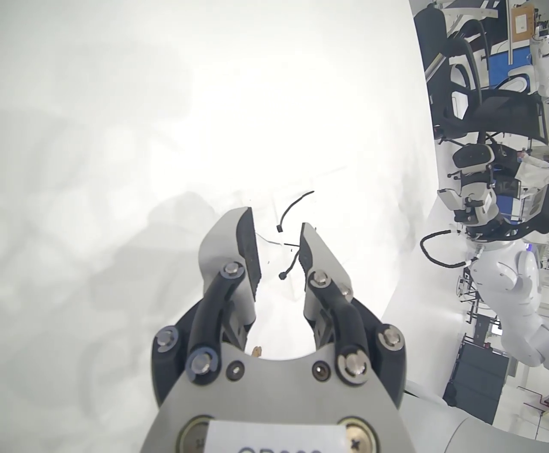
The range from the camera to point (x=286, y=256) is 0.209 m.
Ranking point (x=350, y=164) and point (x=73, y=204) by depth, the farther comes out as point (x=350, y=164).
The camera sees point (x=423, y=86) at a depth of 0.394 m.
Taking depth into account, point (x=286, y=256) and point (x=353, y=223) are 0.123 m apart.
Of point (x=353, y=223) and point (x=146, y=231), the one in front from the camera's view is point (x=146, y=231).
